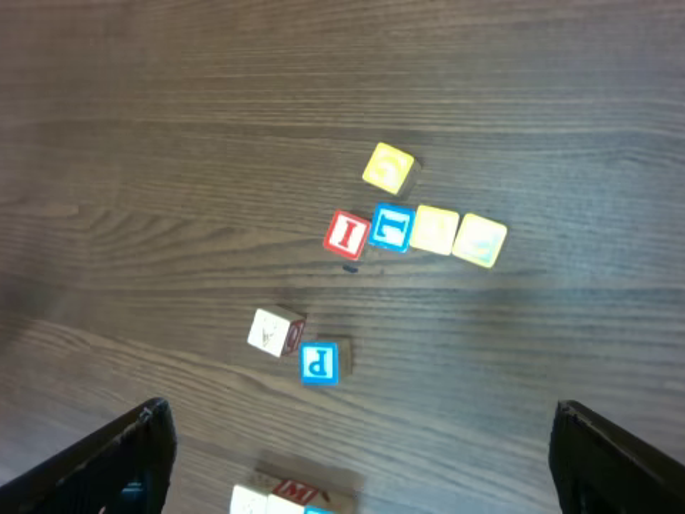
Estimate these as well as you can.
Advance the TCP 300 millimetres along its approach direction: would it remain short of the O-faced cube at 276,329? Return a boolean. false
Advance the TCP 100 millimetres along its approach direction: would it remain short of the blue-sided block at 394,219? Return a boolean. true
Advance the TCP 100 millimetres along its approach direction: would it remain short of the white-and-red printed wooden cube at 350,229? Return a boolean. true
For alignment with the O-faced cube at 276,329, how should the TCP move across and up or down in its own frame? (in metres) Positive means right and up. -0.066, -0.128
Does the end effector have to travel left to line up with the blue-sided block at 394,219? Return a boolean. false
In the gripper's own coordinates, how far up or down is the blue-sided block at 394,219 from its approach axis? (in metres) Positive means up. -0.043
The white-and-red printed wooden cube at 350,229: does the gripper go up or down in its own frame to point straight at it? down
